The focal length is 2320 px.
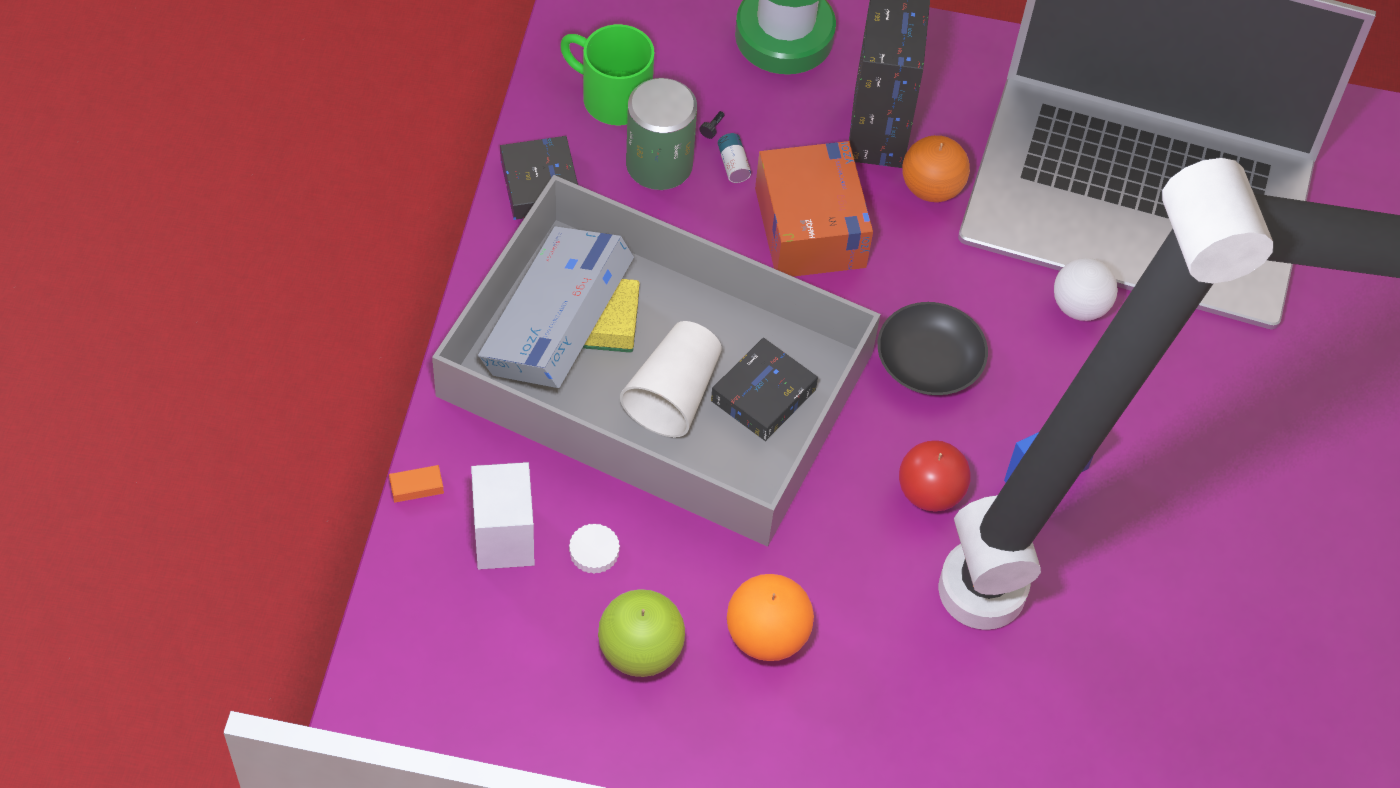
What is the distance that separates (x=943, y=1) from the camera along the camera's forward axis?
11.868 ft

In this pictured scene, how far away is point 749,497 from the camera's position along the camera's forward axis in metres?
2.27

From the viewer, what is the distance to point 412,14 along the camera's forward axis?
3.55 metres

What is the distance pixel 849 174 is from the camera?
8.180 feet

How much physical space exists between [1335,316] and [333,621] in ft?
4.32

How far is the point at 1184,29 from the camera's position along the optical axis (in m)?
2.52

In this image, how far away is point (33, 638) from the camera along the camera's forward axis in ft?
9.76

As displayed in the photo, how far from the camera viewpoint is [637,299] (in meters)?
2.43

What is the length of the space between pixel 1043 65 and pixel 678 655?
2.760 ft

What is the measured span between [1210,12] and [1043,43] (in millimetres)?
193

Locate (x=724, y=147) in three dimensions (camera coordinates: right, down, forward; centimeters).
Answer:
(2.7, -27.2, 256.3)

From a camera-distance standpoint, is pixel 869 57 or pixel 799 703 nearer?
pixel 799 703

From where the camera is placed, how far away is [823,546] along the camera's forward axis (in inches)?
91.77

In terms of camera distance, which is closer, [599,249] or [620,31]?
[599,249]

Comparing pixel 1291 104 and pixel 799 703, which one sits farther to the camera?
pixel 1291 104

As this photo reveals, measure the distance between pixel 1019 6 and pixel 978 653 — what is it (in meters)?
1.61

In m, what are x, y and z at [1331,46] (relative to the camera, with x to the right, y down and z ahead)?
(0.674, -0.371, 2.482)

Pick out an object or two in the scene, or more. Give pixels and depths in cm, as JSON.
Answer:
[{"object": "cap", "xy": [594, 548], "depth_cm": 230.4}]
